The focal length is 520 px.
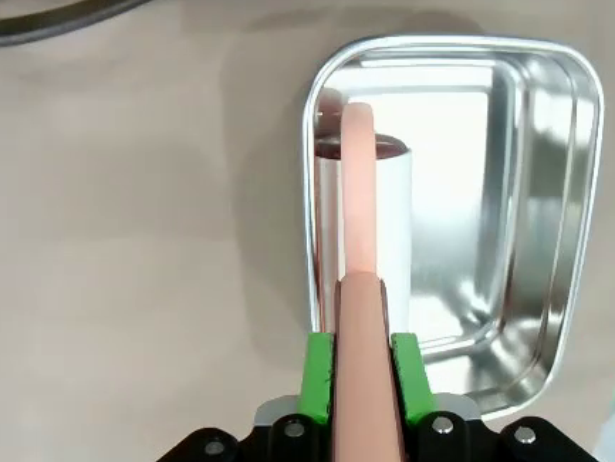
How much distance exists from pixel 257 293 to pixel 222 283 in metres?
0.019

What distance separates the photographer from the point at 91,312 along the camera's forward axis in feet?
0.815

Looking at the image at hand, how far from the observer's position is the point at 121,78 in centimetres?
21.0

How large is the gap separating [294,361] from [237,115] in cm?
13.6

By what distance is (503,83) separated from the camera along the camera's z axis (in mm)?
233

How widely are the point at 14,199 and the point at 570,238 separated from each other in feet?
0.862

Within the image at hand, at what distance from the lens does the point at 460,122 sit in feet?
0.787

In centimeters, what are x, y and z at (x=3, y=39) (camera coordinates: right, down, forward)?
(-11.3, -6.9, 15.8)

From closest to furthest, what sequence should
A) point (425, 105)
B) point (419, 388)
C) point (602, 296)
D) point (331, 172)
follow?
point (419, 388) < point (331, 172) < point (425, 105) < point (602, 296)

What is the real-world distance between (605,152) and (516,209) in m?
0.071

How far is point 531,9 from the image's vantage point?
0.733ft

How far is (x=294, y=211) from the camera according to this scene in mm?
245

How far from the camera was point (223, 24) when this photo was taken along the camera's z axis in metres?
0.208

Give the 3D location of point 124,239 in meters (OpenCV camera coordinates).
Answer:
(-0.088, 0.004, 0.237)

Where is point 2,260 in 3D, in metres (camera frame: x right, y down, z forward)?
(-0.155, 0.015, 0.230)

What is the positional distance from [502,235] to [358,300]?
0.486 ft

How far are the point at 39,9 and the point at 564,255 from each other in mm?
266

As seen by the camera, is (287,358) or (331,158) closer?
(331,158)

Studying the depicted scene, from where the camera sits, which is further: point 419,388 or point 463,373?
point 463,373

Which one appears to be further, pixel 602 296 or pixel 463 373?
pixel 602 296

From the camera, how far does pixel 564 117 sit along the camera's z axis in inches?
8.21

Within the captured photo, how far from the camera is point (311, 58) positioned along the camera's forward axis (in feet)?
0.720

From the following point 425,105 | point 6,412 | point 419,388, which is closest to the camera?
point 419,388
